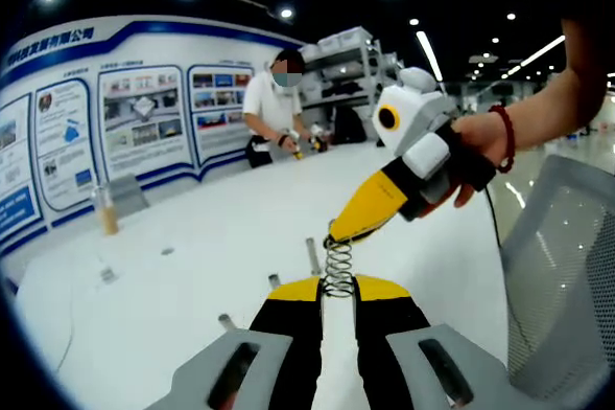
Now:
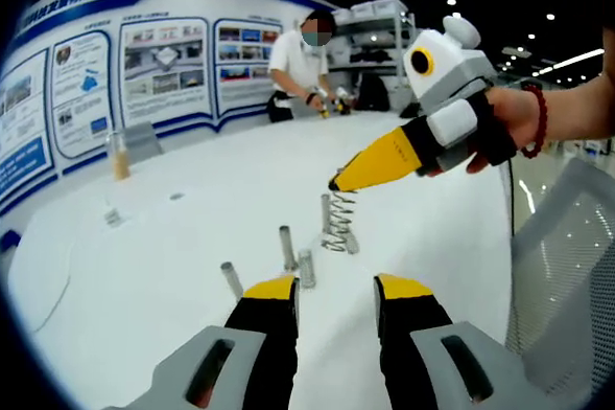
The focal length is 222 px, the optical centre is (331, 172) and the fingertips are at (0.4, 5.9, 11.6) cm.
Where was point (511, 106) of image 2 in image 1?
[477, 131]
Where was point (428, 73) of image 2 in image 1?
[395, 128]
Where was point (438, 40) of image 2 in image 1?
[399, 94]
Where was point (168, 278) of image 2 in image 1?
[169, 331]
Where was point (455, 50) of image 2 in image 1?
[416, 98]
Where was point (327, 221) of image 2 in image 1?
[322, 269]
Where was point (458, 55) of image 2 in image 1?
[419, 101]
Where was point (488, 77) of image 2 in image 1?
[449, 112]
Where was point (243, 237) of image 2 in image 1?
[235, 287]
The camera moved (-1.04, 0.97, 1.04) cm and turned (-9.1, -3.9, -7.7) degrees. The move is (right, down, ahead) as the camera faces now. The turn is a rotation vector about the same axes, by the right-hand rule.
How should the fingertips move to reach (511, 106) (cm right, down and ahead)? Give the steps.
Same point in image 1: (477, 131)
Lens distortion: too large to triangulate
Depth: about 13.8 cm
Right of the camera: about 15.4 cm
Down from the camera: about -5.7 cm
Offset = (right, down, depth) - fingertips = (15.4, -5.7, 13.8) - (0.4, 5.9, 11.6) = (15.0, -11.6, 2.2) cm
Between the fingers? no
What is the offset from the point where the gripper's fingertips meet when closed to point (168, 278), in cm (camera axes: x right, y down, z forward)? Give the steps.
Same point in image 1: (169, 331)
Lens distortion: too large to triangulate
Depth: about 20.0 cm
Right of the camera: about -20.7 cm
Down from the camera: about 13.4 cm
Offset = (right, down, depth) - fingertips = (-20.7, 13.4, 20.0) - (0.4, 5.9, 11.6) = (-21.1, 7.5, 8.4) cm
Between the fingers? no
